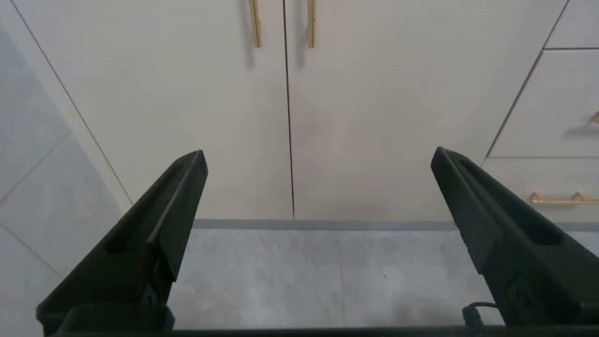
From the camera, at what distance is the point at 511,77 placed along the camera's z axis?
49.7 centimetres

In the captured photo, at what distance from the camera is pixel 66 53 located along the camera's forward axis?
1.562ft

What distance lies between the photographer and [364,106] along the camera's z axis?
537mm

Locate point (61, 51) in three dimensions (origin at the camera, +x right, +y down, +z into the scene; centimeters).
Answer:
(-37.6, -19.3, 47.5)

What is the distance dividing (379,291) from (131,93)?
0.678 metres

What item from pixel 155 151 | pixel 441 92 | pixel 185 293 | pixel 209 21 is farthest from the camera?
pixel 185 293

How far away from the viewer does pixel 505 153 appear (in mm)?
603

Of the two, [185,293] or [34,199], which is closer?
[34,199]

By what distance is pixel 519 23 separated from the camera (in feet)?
1.442

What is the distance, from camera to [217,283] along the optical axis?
74.7 centimetres

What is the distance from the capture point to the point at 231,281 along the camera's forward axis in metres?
0.750

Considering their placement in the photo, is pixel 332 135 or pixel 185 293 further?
pixel 185 293

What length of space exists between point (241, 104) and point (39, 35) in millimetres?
321

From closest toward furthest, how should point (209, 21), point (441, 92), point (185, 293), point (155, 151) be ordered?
point (209, 21)
point (441, 92)
point (155, 151)
point (185, 293)

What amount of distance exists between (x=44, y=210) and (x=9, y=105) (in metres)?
0.181

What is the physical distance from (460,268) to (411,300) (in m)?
0.166

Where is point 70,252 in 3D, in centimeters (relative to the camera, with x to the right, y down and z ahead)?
(-43.9, 15.3, 57.9)

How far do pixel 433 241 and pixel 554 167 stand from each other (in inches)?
12.87

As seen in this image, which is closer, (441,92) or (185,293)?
(441,92)

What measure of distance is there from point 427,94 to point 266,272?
1.806 ft

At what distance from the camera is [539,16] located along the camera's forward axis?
433 millimetres

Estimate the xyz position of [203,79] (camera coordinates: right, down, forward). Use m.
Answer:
(-0.157, -0.157, 0.503)

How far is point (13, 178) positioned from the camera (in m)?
0.470
